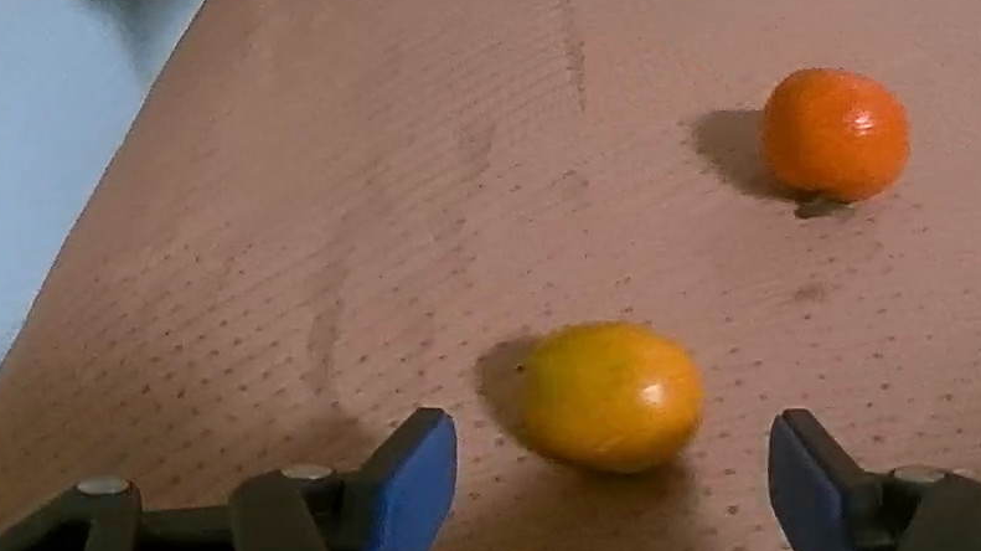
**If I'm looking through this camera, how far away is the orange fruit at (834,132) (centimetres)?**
24.2 cm.

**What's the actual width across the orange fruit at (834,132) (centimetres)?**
4.2 cm wide.

